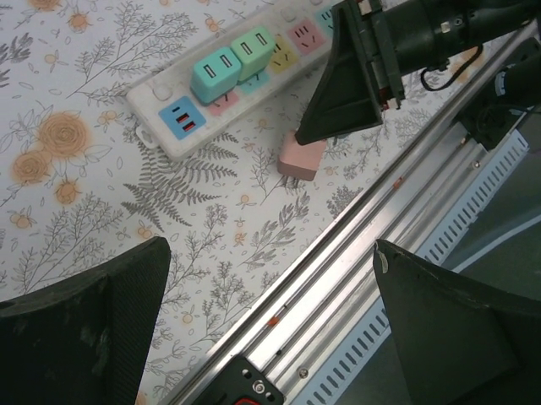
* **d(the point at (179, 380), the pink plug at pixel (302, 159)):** 0.26 meters
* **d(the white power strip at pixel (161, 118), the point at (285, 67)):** 0.14 meters
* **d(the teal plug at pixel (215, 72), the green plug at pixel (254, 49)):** 0.04 meters
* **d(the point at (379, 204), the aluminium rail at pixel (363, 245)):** 0.05 meters
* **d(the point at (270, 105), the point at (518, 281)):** 0.41 meters
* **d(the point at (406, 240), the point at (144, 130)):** 0.33 meters
